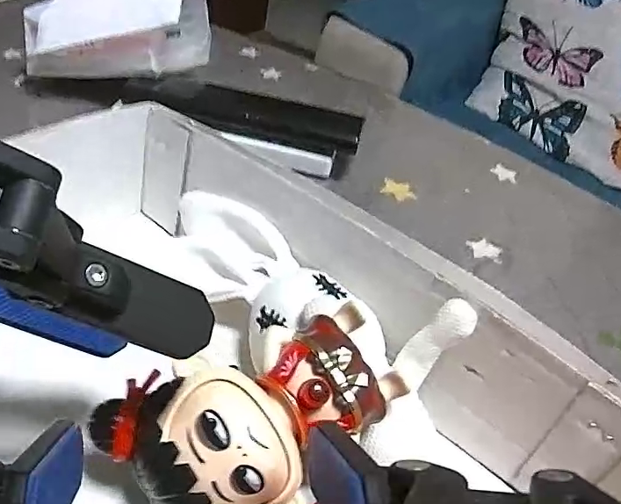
Camera-to-surface at <451, 438> range? Reply in plain English.
Relative to the camera, the surface at <451, 438> sits at a depth of 25.6cm.
Work out how far the surface at <487, 65> is from the camera's viewpoint. Reply in plain English.
In this image, the depth of the surface at <487, 65> is roughly 147.3cm.
Which one is more distant from the lens: the surface at <351, 360> or the surface at <225, 221>? Reply in plain English.
Of the surface at <351, 360> and the surface at <225, 221>, the more remote from the camera is the surface at <225, 221>.
distance from camera to the surface at <285, 95>? Reply in plain English.
The camera is separated from the surface at <285, 95> by 50.7cm.
